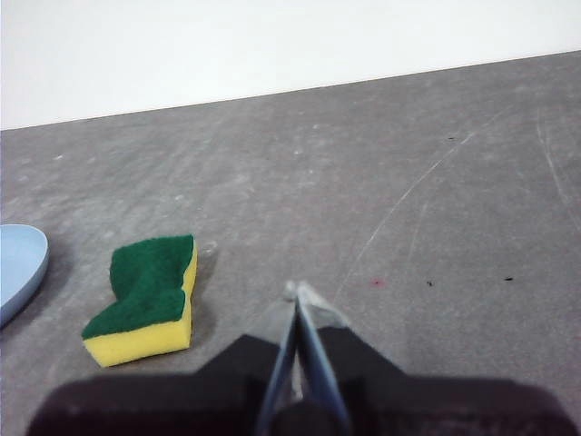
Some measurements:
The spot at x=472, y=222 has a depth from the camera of 344 millimetres.
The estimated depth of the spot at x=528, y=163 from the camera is 407 millimetres.
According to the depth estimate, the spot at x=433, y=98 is 603 millimetres from the camera.
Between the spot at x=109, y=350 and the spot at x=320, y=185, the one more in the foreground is the spot at x=109, y=350.
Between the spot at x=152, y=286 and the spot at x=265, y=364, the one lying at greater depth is the spot at x=152, y=286.
